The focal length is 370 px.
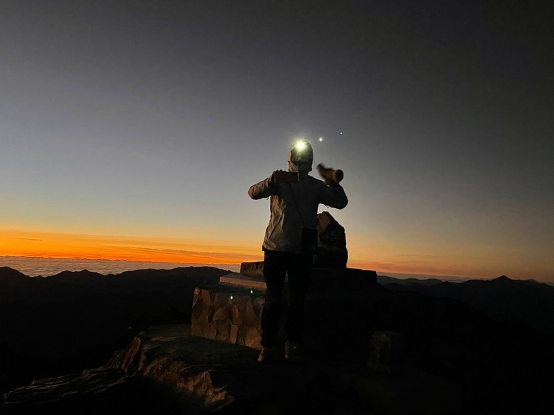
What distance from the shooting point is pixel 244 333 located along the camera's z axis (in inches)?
209

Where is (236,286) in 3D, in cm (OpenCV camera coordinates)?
(-70, 136, 626)

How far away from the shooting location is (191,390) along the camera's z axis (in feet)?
12.4

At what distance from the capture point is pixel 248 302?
5.32 m

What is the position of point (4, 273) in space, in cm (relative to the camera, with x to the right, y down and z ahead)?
(-5346, 1304, 6980)

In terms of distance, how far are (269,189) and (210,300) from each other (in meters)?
2.75

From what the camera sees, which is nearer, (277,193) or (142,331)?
(277,193)

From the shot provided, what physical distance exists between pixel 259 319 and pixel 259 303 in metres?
0.22

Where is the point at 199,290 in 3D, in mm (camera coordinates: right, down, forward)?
(-1318, 1432, 6250)

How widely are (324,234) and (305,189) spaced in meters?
4.12

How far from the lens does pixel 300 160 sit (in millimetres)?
4224

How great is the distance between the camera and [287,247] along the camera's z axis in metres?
3.99

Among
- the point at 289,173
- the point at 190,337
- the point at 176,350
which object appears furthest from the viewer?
the point at 190,337

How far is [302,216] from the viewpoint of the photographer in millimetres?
4135

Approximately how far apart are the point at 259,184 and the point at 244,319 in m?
2.28

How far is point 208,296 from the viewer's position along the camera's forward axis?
19.8 feet

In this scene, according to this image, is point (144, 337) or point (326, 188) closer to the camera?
point (326, 188)

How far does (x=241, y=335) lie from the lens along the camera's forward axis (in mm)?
5343

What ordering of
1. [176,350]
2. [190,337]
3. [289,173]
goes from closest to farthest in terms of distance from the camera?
[289,173] → [176,350] → [190,337]

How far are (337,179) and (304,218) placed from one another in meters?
1.04

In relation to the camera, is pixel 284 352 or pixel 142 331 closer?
pixel 284 352

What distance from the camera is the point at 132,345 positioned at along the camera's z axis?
5.97 metres

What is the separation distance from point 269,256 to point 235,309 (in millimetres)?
1871
